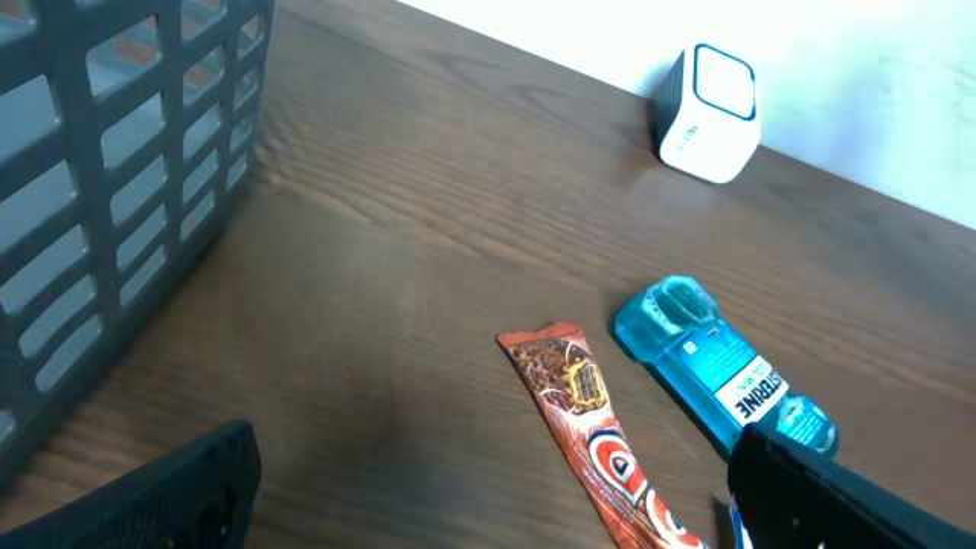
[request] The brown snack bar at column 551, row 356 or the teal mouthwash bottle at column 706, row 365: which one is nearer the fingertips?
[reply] the brown snack bar
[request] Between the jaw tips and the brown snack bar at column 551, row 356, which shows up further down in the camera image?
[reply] the jaw tips
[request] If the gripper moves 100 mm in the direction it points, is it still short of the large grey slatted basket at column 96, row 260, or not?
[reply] nope
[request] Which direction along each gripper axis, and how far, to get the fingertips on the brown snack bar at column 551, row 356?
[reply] 33 mm to the right, 84 mm down, 150 mm forward
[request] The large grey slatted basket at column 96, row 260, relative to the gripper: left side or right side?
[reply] left
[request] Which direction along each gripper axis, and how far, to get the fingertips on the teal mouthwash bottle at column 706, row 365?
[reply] 125 mm to the right, 99 mm down, 162 mm forward
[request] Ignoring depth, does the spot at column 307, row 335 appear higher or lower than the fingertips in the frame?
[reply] higher
